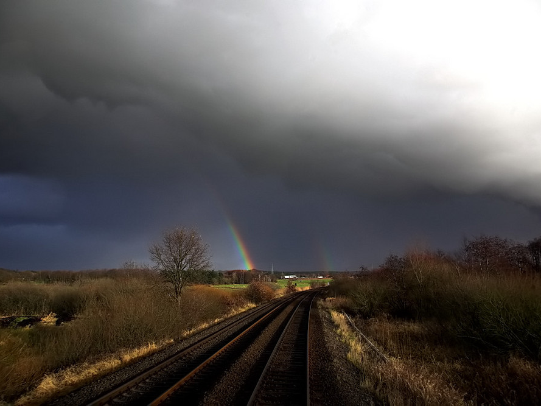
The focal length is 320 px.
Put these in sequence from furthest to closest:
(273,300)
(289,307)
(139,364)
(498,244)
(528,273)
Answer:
(273,300) > (289,307) > (498,244) > (528,273) > (139,364)

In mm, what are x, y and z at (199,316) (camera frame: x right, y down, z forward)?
(-4965, 7952, 21952)

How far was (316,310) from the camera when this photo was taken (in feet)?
110

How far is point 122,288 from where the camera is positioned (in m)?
18.2

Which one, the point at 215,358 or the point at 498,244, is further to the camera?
the point at 498,244

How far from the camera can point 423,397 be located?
7393mm

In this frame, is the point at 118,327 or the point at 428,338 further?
the point at 428,338

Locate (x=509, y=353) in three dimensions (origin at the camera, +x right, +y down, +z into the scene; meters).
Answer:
(8.59, 5.46, 11.76)

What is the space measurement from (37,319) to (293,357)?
28898mm

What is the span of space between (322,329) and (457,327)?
779 cm

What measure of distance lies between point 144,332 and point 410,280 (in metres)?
19.1

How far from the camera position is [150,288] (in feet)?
60.4

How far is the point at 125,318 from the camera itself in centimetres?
1380

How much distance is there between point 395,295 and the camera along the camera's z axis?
88.8 ft

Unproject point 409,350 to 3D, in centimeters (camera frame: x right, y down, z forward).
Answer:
(620, 663, 1444)

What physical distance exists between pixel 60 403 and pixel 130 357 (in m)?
4.88

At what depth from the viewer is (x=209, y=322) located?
2260cm

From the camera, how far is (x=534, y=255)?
72.5 feet

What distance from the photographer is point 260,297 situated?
148ft

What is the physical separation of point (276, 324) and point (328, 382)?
1291 cm

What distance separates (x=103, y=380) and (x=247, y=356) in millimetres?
5014

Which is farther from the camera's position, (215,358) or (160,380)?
(215,358)

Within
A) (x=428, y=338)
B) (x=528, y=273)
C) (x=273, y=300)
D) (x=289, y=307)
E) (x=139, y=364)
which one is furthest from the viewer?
(x=273, y=300)
